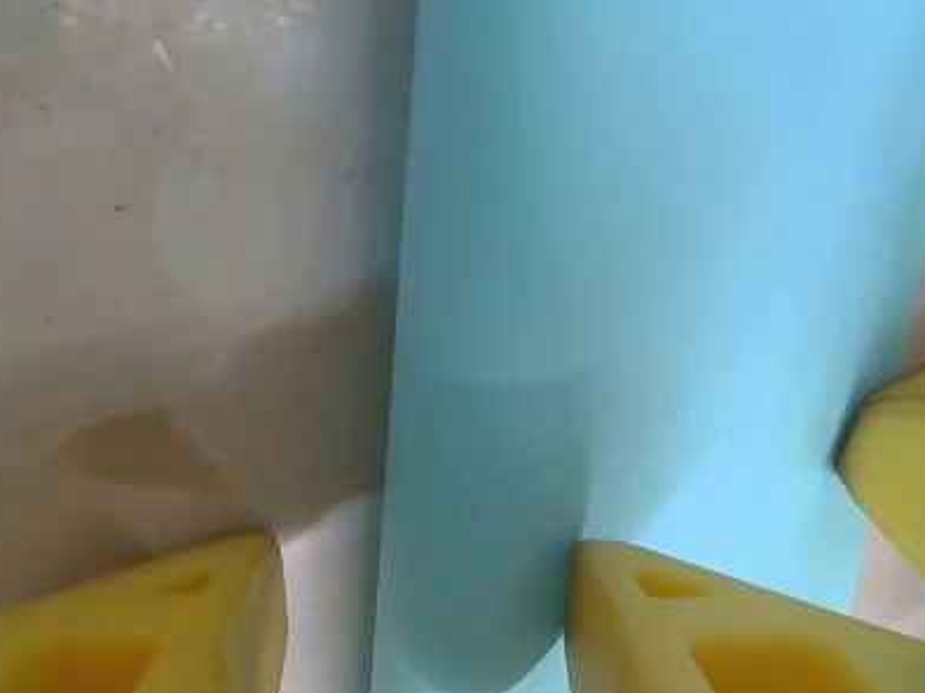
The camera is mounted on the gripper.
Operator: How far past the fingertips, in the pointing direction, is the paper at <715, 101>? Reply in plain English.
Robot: Counting only the direction the gripper points, the paper at <715, 101> is ahead of the jaw tips by 0.027 m.
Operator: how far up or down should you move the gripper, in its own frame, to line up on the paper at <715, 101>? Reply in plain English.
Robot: The gripper's vertical error to the paper at <715, 101>, expressed in its own frame, is 0.043 m up.
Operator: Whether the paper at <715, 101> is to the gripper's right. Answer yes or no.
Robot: yes
